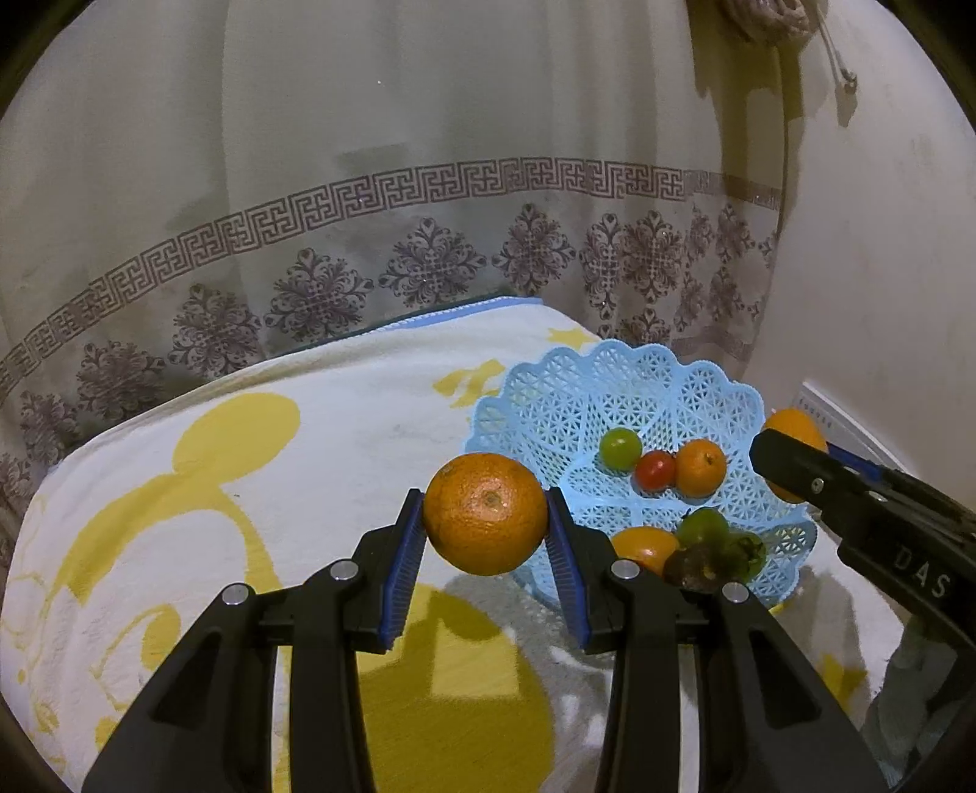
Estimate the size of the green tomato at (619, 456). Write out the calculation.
Physical size ≈ 3.0 cm
Edges: (618, 473), (623, 427)
Size in the image = √((623 − 618)² + (473 − 427)²) = 46 px
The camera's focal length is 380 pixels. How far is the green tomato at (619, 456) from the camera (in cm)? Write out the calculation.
Distance = focal length × physical size ÷ size in the image = 380 × 3.0 ÷ 46 = 24.8 cm
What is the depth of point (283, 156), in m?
0.307
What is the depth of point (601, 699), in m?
0.133
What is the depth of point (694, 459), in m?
0.209
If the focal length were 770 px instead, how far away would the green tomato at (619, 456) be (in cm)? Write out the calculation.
Distance = focal length × physical size ÷ size in the image = 770 × 3.0 ÷ 46 = 50.2 cm
